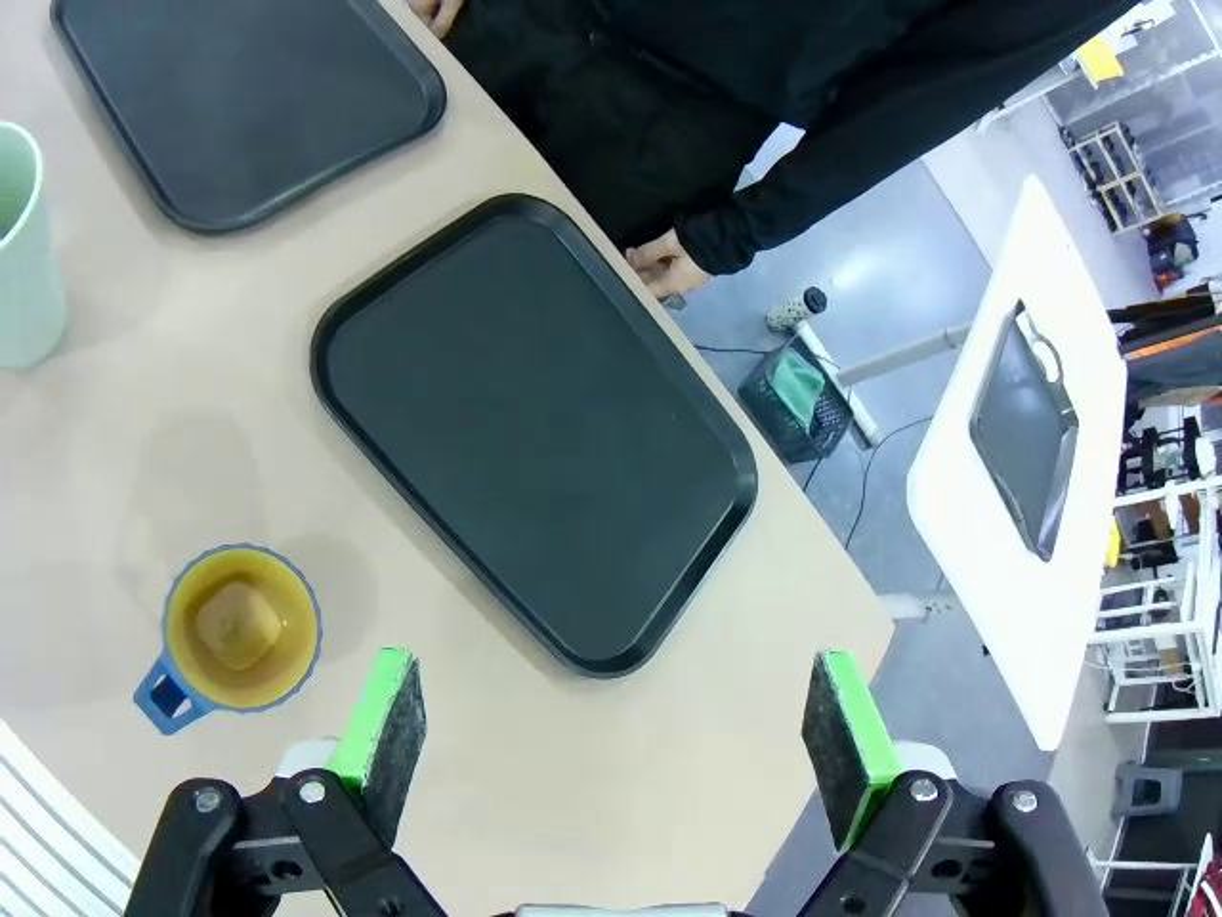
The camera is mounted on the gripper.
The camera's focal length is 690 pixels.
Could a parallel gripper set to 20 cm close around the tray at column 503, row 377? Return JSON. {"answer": false}
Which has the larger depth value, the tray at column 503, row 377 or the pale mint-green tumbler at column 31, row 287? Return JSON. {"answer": "tray"}
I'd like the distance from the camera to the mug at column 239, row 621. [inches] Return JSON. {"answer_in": 13.3}
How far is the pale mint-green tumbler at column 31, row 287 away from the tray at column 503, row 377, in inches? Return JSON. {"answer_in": 13.3}
